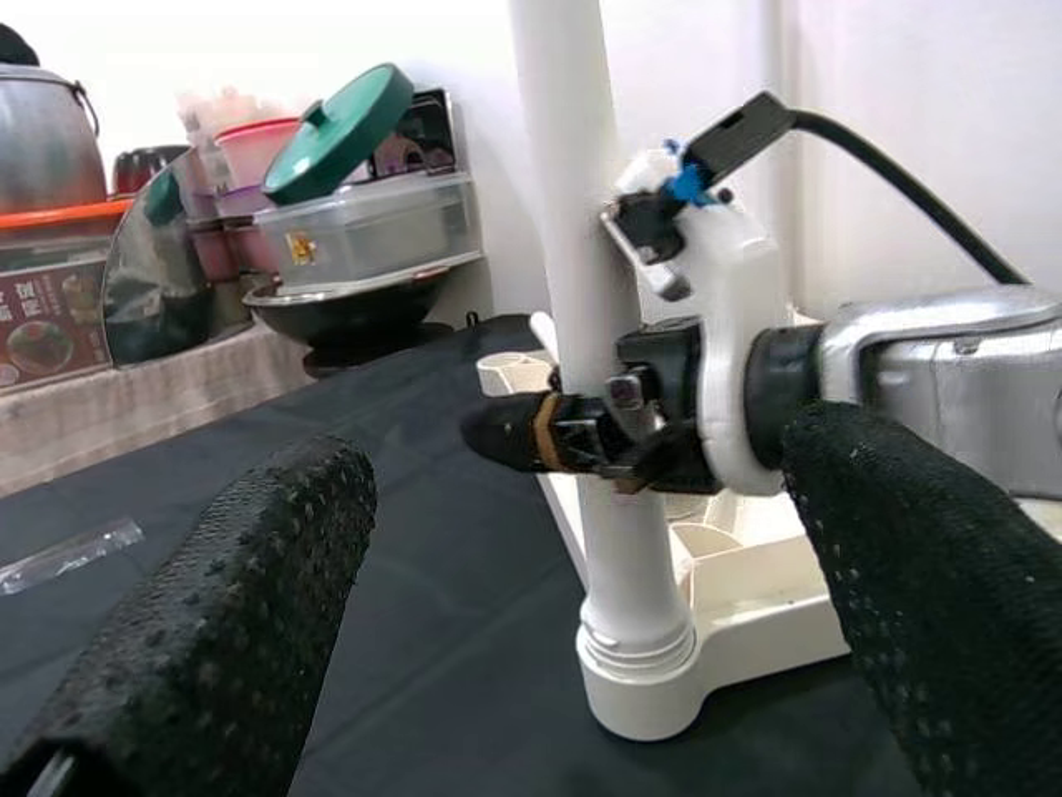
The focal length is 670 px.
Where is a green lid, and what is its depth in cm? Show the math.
Pixel: (344, 128)
Endpoints: (272, 199), (399, 72)
Size in the image = √((399 − 272)² + (199 − 72)²) = 180 px
Real size ≈ 26.2 cm
Depth = focal length × real size ÷ size in the image = 670 × 26.2 ÷ 180 = 97.5 cm
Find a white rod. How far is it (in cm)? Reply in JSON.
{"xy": [636, 615], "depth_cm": 27.3}
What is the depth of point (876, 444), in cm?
8.2
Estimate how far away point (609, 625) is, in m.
0.277
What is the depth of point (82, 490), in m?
0.598
